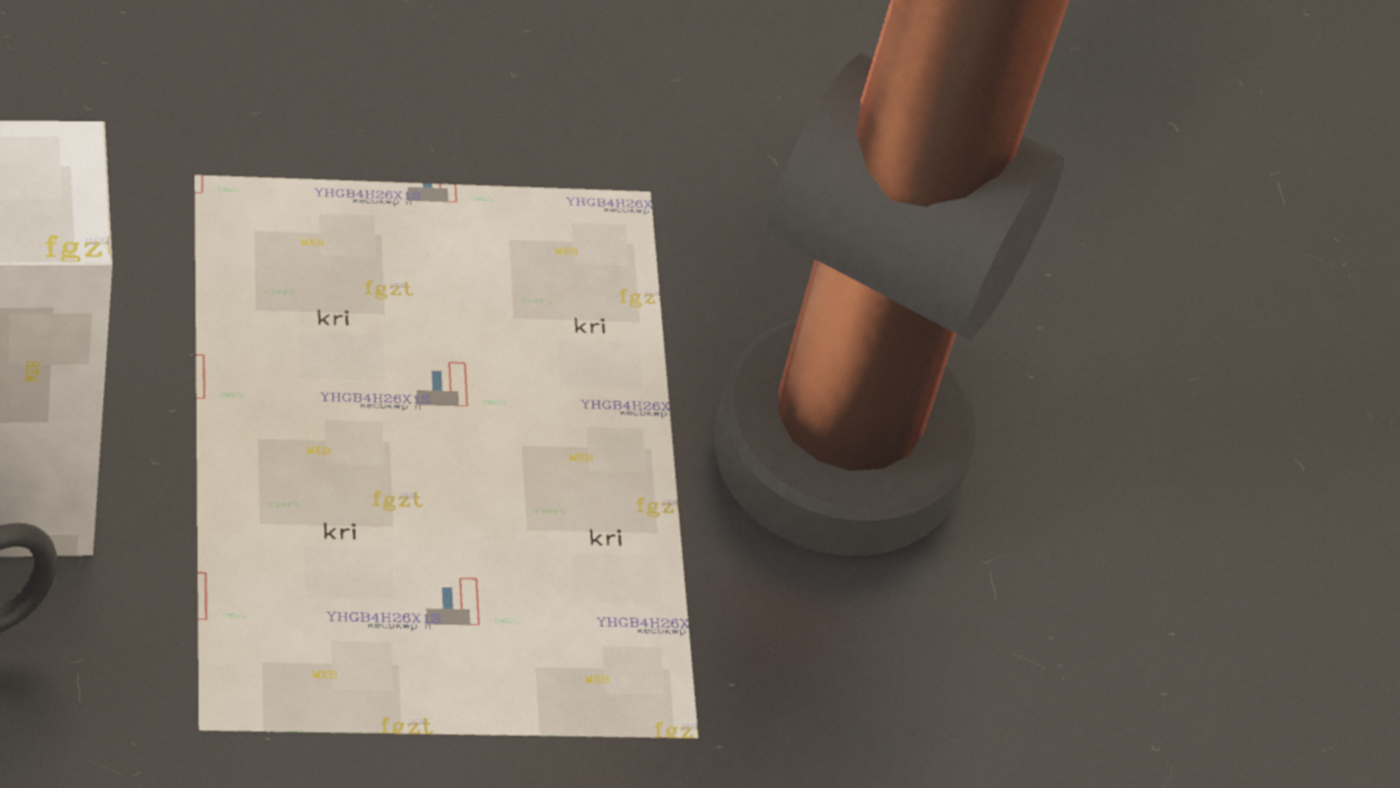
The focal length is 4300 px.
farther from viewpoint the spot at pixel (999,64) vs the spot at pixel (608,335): the spot at pixel (608,335)
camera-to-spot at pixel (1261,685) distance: 1.9 m
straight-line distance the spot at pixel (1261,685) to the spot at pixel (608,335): 0.3 m
